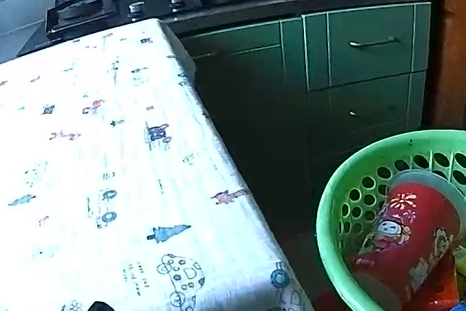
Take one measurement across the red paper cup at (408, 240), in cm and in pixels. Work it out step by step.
True size ≈ 6.9 cm
Edges: (375, 218), (440, 261)
Size in the image = √((440 − 375)² + (261 − 218)²) = 78 px
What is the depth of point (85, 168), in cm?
38.7
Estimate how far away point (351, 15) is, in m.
1.02
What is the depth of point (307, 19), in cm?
99.2
